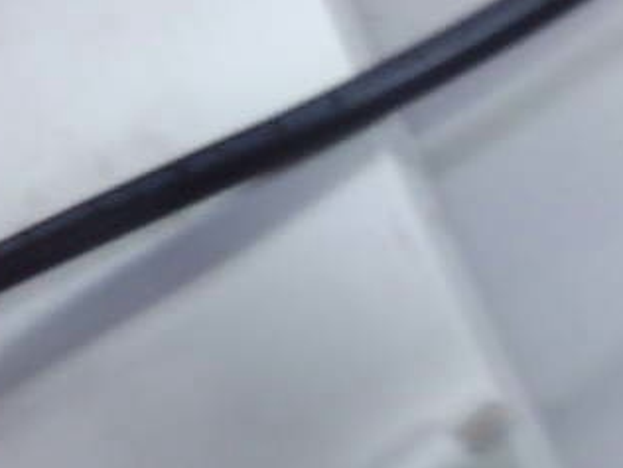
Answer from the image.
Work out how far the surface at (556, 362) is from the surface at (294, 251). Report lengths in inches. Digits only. 2.5
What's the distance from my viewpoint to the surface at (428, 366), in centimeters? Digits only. 11.3
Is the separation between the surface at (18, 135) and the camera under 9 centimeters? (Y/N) N.
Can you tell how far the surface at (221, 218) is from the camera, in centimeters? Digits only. 13.0
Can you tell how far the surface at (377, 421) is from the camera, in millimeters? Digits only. 114
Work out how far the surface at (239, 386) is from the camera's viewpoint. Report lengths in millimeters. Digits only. 122
